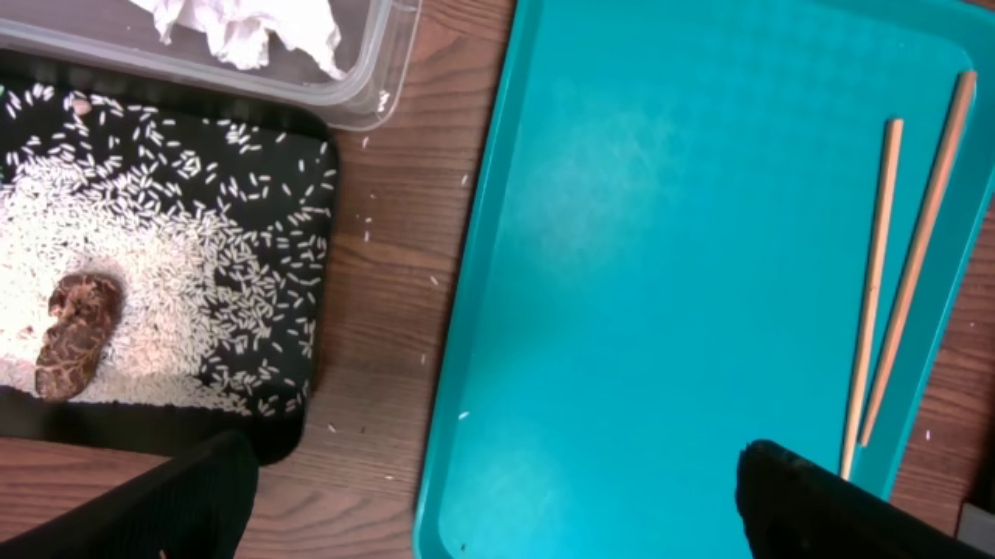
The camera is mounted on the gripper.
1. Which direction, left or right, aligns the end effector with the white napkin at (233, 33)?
Left.
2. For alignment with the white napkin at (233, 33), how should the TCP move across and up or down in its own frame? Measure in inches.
Left 5.1 in, up 2.9 in.
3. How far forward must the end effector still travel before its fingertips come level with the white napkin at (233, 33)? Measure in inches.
7.9 in.
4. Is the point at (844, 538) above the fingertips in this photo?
No.
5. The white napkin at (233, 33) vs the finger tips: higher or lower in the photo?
Higher.
